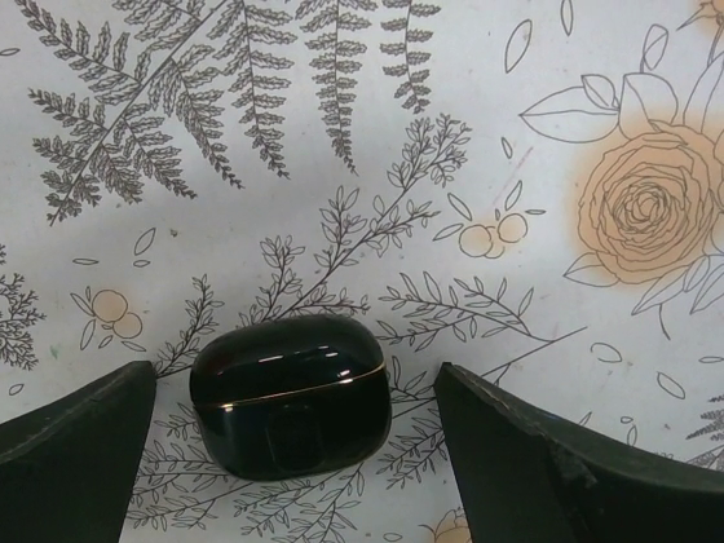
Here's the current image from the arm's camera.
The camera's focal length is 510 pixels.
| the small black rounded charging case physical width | 5 cm |
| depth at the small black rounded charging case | 13 cm |
